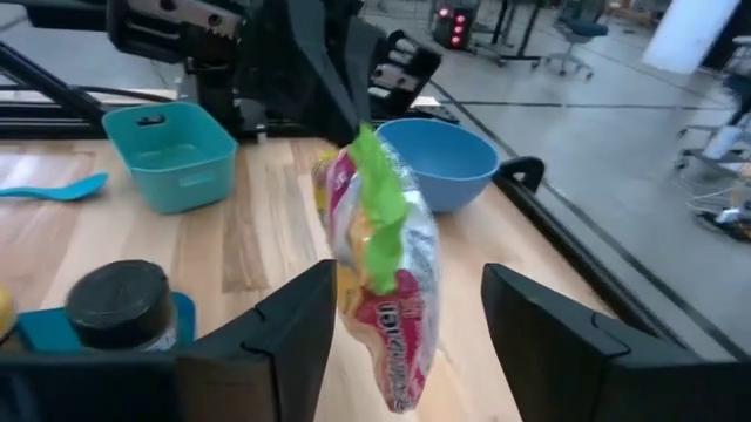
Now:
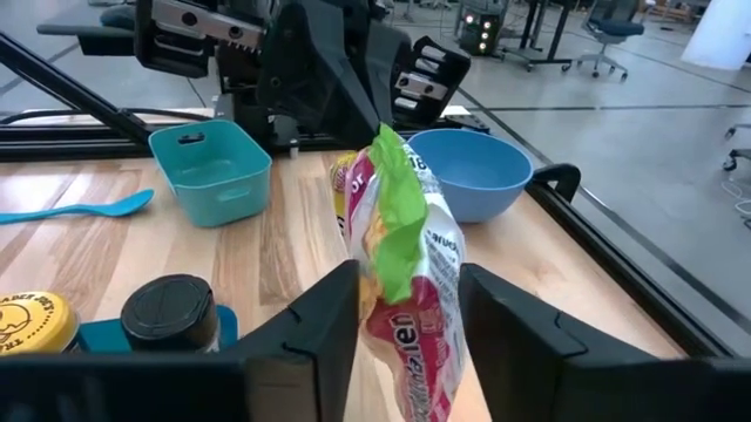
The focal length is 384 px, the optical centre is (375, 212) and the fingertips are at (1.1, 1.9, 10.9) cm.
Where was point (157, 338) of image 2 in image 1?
[106, 326]
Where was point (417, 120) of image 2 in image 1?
[388, 109]
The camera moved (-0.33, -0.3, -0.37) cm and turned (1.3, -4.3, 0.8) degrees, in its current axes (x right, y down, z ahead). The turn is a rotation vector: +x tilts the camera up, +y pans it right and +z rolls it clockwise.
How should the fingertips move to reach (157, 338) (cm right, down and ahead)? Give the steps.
In image 1: (106, 326)
Lens distortion: small, but the shift is too small to rely on once the turn is undone
Depth ~ 18.5 cm
Right of the camera = (x - centre x) * depth / focal length = (157 - 375) * 18.5 / 384 = -10.5 cm
Down from the camera = (y - centre y) * depth / focal length = (338 - 212) * 18.5 / 384 = 6.1 cm
From the fingertips = (right, down, depth) - fingertips = (-10.5, 6.1, 18.5) - (1.1, 1.9, 10.9) = (-11.6, 4.2, 7.6) cm
If I closed now, would that point be between the fingertips? no
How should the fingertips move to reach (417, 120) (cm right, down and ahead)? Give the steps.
In image 1: (388, 109)
Lens distortion: small
Corrected for the turn = (388, 109) rotated by (-1.3, 4.3, -0.8) degrees = (415, 117)
Parallax in y = 117 - 120 = -3 px, too small to triangulate
Depth ~ 26.6 cm
Right of the camera = (x - centre x) * depth / focal length = (417 - 375) * 26.6 / 384 = 2.9 cm
Down from the camera = (y - centre y) * depth / focal length = (120 - 212) * 26.6 / 384 = -6.4 cm
From the fingertips = (right, down, depth) - fingertips = (2.9, -6.4, 26.6) - (1.1, 1.9, 10.9) = (1.8, -8.3, 15.7) cm
If I closed now, would that point be between the fingertips? no
